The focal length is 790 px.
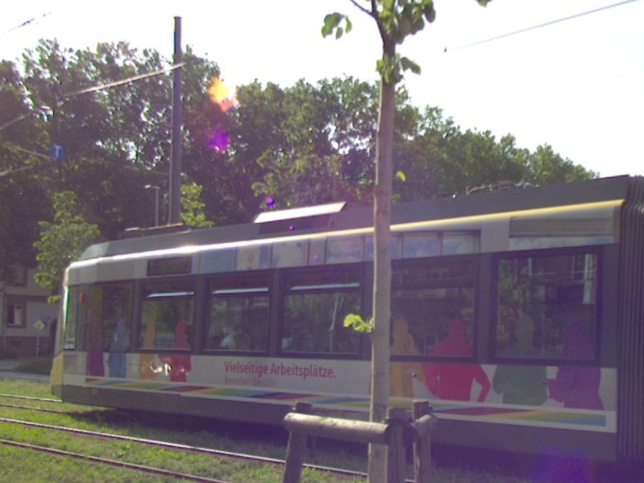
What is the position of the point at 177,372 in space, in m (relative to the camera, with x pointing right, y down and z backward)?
(-2.35, 2.09, -12.98)

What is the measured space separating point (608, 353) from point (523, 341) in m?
1.02

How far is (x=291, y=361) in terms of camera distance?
11.2m

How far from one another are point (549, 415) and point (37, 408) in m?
13.8

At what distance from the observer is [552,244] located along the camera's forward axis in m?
8.71

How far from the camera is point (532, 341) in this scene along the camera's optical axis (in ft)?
28.5

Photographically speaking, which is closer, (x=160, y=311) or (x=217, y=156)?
(x=160, y=311)

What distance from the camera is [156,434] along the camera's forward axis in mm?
13275

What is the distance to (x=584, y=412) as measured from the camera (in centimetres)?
816

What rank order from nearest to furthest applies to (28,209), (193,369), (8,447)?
(8,447)
(193,369)
(28,209)

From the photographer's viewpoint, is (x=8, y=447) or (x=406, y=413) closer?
(x=406, y=413)

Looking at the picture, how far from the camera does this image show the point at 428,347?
395 inches

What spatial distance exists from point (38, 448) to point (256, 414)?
10.2 feet

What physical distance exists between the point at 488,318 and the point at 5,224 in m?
47.7

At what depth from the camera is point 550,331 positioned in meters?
8.54

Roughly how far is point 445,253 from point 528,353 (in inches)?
64.1

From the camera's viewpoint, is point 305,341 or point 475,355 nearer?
point 475,355

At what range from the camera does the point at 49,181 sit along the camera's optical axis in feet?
177

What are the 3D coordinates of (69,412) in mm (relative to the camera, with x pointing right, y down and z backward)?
(-5433, 3605, -17134)

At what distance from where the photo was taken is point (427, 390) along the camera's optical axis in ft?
31.3

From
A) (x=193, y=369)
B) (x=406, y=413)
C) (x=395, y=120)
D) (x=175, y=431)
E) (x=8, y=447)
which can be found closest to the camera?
(x=395, y=120)

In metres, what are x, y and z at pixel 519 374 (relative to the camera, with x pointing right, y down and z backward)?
(2.23, 1.46, -8.73)

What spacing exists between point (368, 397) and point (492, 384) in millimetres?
1859
